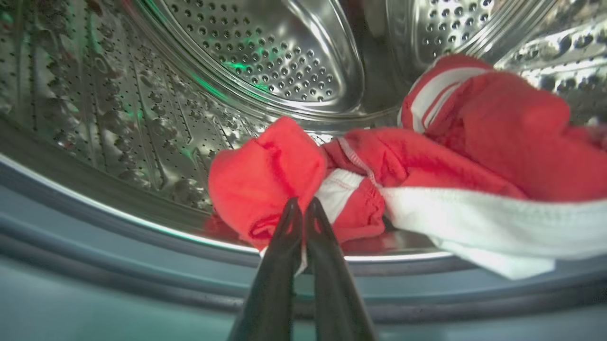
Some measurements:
the surface at [58, 232] z-depth (cm) = 10.4
the surface at [69, 286] camera range (cm) = 10.0
the surface at [59, 302] camera distance (cm) = 9.6
distance between the surface at [59, 302] and the surface at [41, 270] (cm) = 1.7
the surface at [69, 286] / the surface at [70, 282] distance (cm) = 0.2
distance from camera to the surface at [41, 270] (cm) = 9.7
camera-to-surface at [70, 282] distance (cm) = 10.1
